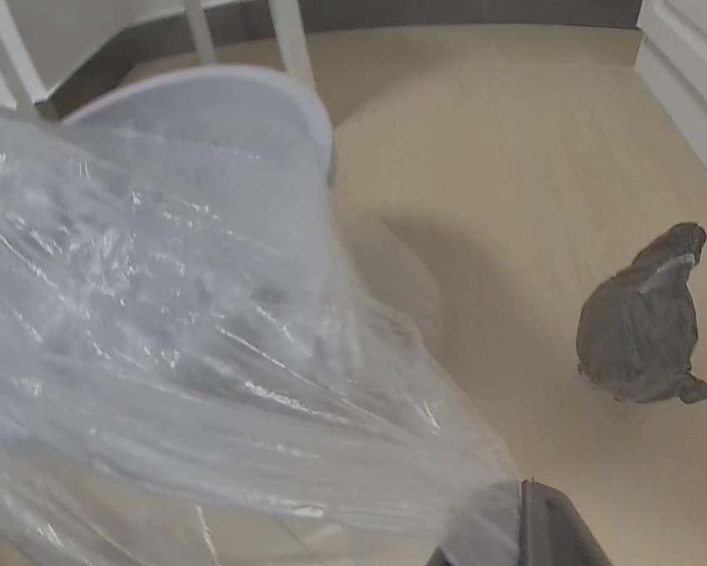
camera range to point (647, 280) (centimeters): 21.3
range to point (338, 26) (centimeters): 84.7
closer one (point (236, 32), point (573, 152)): point (573, 152)
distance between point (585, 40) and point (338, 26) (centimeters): 52.0
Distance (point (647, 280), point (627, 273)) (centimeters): 2.6
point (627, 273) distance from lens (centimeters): 23.9
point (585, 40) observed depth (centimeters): 71.4
